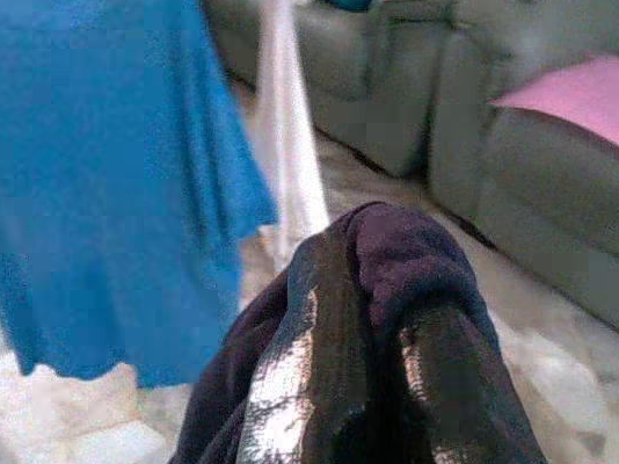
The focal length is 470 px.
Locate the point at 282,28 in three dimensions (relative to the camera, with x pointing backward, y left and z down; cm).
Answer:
(-70.2, 4.0, -30.3)

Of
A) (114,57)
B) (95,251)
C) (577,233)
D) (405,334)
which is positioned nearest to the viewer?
(405,334)

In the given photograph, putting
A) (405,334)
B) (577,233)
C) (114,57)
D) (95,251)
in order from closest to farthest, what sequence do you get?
(405,334), (114,57), (95,251), (577,233)

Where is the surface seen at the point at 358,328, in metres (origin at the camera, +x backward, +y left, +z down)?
(-0.064, -0.007, 0.013)

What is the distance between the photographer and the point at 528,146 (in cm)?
90.1

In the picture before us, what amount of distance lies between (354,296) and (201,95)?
522 mm

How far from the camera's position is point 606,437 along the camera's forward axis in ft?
2.77

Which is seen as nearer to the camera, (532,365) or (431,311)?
(431,311)

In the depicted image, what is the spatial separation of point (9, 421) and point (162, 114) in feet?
2.21

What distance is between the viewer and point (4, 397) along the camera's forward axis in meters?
0.89

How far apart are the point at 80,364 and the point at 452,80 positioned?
3.061 ft

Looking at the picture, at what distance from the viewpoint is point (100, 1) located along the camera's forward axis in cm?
48.5

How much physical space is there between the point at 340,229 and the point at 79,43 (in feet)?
1.67

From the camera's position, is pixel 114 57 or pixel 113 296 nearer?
pixel 114 57

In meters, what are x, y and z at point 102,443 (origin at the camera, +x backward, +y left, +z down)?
(-0.831, 0.359, 0.368)

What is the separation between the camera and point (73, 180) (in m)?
0.56

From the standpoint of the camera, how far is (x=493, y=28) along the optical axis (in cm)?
90.6

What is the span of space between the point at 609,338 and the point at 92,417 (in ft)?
3.48

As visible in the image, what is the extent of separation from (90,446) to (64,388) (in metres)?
0.13

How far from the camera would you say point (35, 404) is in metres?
0.88

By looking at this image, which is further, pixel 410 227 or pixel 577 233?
pixel 577 233

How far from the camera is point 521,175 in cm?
95.3

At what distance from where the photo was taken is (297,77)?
2.464 ft
